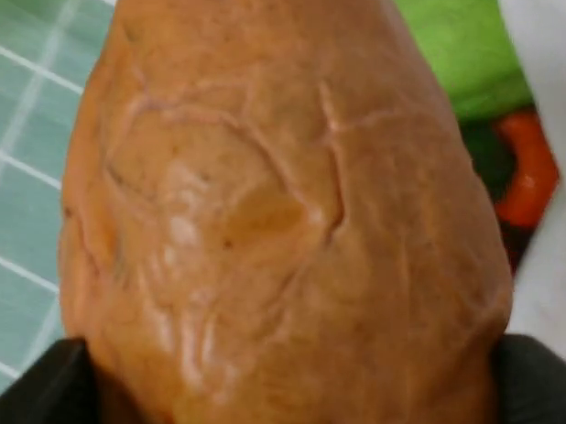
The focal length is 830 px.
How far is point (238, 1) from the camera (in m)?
0.104
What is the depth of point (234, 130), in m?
0.096
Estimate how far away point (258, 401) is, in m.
0.091
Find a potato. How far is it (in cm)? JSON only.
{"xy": [283, 204], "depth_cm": 9.4}
